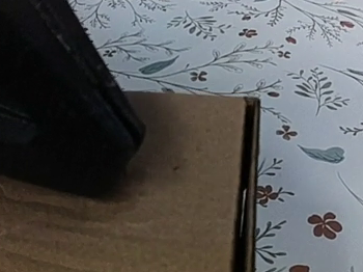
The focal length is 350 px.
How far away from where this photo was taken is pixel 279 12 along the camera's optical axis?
1.100ft

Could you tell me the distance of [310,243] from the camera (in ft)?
0.52

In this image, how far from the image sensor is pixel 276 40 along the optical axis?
0.29 m

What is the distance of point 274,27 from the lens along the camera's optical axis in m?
0.31

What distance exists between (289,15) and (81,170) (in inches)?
12.76

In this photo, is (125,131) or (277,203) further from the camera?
(277,203)

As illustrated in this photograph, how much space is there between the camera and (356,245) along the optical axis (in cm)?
15.4

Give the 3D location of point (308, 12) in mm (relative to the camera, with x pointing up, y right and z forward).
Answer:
(128, 130, 334)

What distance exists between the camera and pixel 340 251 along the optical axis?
0.15 m

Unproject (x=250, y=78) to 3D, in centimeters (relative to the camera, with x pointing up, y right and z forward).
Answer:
(4.3, 5.1, 25.7)

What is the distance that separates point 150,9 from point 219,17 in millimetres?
78

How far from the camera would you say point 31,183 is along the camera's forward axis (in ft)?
0.20

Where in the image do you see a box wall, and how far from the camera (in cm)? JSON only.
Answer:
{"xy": [113, 233], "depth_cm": 5.8}

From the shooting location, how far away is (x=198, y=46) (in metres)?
0.30

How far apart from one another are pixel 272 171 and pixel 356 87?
108mm

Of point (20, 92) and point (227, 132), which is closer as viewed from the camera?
point (20, 92)
